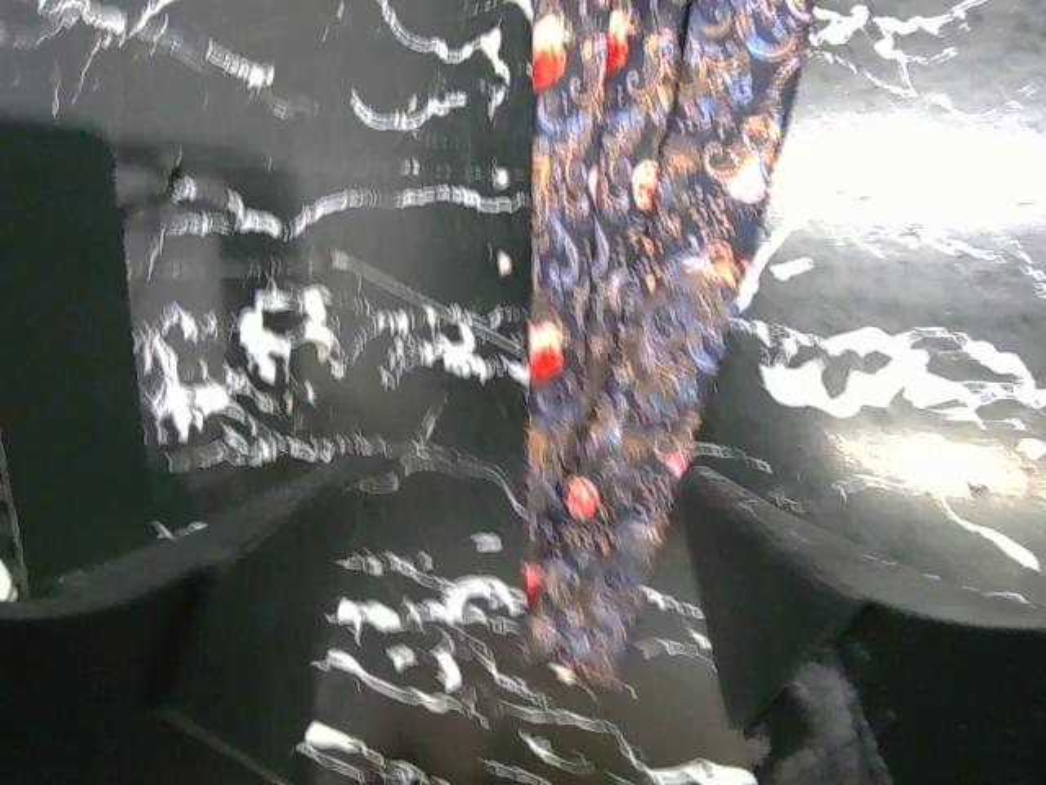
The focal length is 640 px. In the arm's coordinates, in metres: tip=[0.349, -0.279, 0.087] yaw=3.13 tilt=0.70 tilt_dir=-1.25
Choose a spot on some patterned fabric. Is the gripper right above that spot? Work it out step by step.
Patterned fabric: at (666, 94)
Where the gripper would land: (575, 413)
Gap right in the image: about 0.025 m
Gap up in the image: about 0.099 m
Image right, in the arm's axes = (cos(yaw), sin(yaw)) = (cos(3.13), sin(3.13)) = (-1.000, 0.012)
Image up, in the arm's axes = (-sin(yaw), cos(yaw)) = (-0.012, -1.000)
Move = gap right * image right + gap up * image up = 0.025 * (-1.000, 0.012) + 0.099 * (-0.012, -1.000) = (-0.026, -0.099) m
Target = tip + move = (0.349, -0.279) + (-0.026, -0.099) = (0.323, -0.378) m
Distance to move = sqrt((-0.026)^2 + (-0.099)^2) = 0.102 m
Lined up (within 0.02 m)? 0.102 >= 0.02, so no
